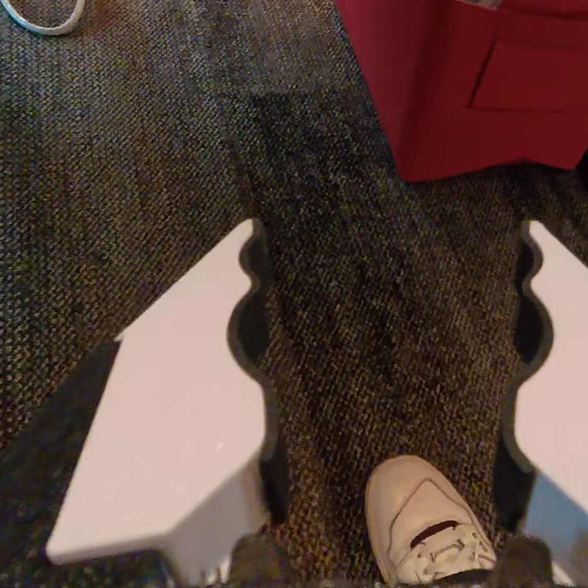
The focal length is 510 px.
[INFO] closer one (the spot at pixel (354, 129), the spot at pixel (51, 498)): The spot at pixel (51, 498)
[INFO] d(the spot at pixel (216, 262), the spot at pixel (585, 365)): 7.8 centimeters
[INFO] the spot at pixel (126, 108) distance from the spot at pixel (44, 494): 73.9 centimeters
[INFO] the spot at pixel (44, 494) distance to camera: 7.5 centimeters
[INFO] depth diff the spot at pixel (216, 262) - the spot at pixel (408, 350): -47.0 centimeters
